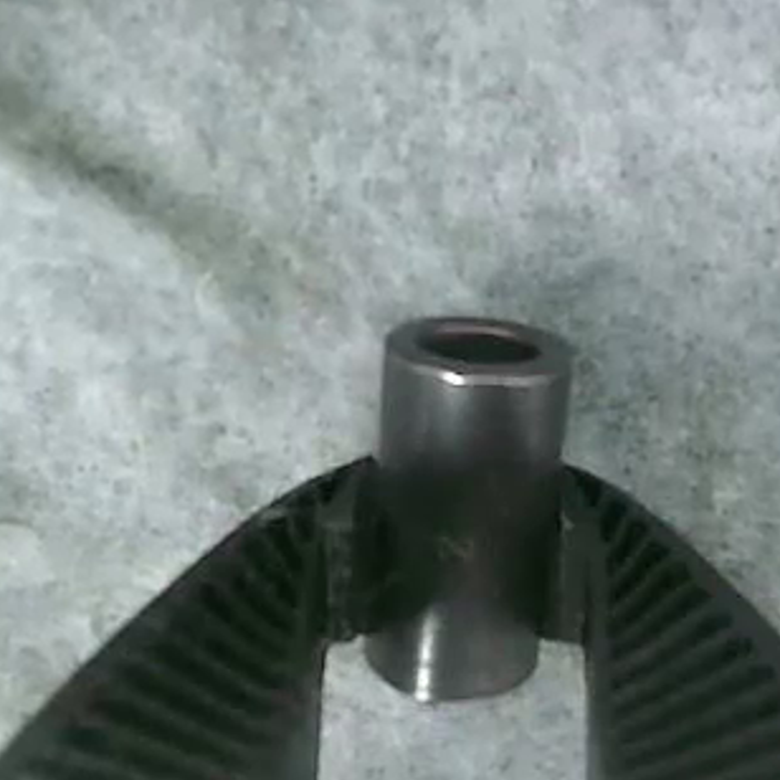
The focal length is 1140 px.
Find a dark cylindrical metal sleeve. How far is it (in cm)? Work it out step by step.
Pixel: (477, 429)
Edge pixels: (464, 698), (474, 316)
Apparent size = sqrt((474 - 464)^2 + (698 - 316)^2) = 382 px
Actual size ≈ 3.9 cm
Depth = focal length * actual size / apparent size = 1140 * 3.9 / 382 = 11.6 cm
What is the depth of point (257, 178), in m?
0.122
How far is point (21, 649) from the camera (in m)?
0.129
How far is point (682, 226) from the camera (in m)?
0.127
